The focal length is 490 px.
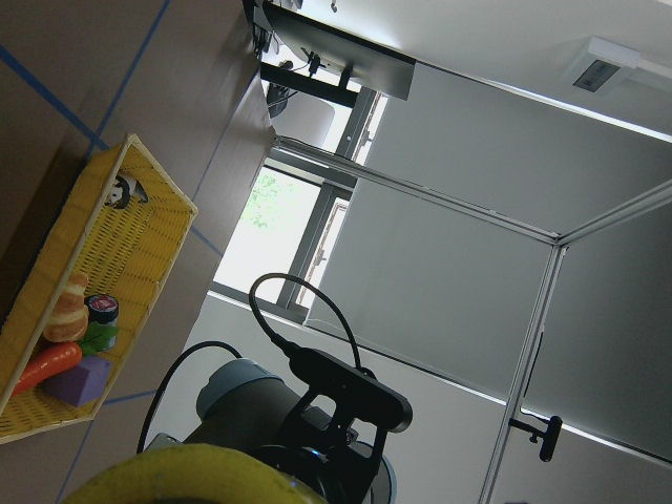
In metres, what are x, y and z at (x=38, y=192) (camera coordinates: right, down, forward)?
(-0.348, -0.072, 0.568)

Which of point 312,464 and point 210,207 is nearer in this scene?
point 312,464

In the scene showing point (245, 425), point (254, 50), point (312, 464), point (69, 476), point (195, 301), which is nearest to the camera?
point (312, 464)

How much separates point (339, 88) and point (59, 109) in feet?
2.47

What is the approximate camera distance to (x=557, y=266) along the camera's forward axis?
142.9cm

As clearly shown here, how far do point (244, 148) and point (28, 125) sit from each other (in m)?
0.75

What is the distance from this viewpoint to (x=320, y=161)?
56.84 inches

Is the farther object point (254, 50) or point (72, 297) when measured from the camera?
point (254, 50)

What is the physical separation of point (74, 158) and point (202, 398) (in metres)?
0.38

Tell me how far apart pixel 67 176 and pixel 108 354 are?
1.091 ft

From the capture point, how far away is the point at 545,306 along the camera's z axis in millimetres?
1412

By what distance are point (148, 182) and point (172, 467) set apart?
0.65 metres

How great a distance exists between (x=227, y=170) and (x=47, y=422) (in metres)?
0.69

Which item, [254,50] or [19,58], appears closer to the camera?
[19,58]

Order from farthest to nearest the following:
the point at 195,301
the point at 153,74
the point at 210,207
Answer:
the point at 195,301 > the point at 210,207 > the point at 153,74

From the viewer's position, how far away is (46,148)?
555mm

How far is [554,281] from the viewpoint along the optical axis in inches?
56.19

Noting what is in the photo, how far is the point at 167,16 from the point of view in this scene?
2.274 feet

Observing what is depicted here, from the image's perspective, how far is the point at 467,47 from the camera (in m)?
2.68

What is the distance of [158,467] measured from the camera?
16.0 cm

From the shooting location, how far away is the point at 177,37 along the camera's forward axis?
74.3cm

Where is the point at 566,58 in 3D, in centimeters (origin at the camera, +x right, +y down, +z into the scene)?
(117.0, -99.5, 247.0)

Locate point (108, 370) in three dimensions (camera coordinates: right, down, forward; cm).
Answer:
(-36.2, 18.5, 77.4)
